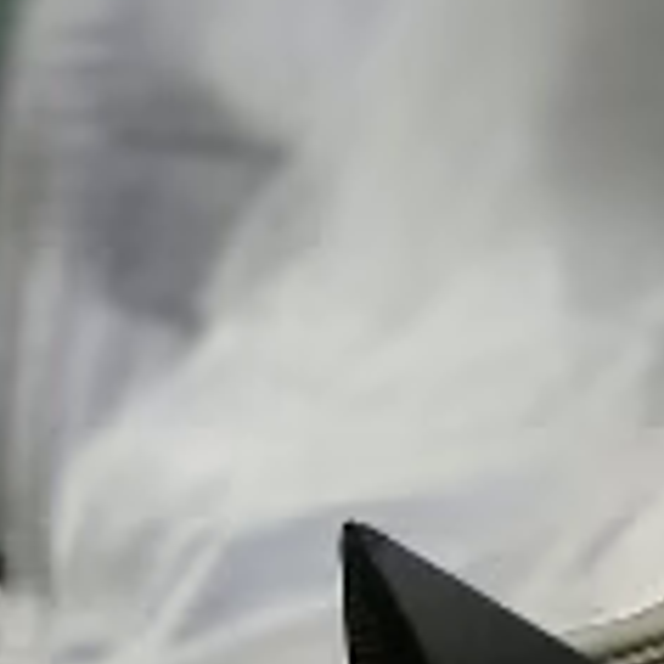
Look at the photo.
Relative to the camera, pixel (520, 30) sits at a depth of 6.5 inches.
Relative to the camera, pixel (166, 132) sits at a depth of 5.6 inches.
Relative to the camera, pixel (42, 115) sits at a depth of 5.2 inches.
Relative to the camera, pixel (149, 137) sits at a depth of 5.6 inches.
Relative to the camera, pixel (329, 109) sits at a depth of 6.1 inches.
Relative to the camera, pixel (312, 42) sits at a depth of 5.7 inches.
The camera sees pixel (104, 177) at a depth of 5.6 inches.
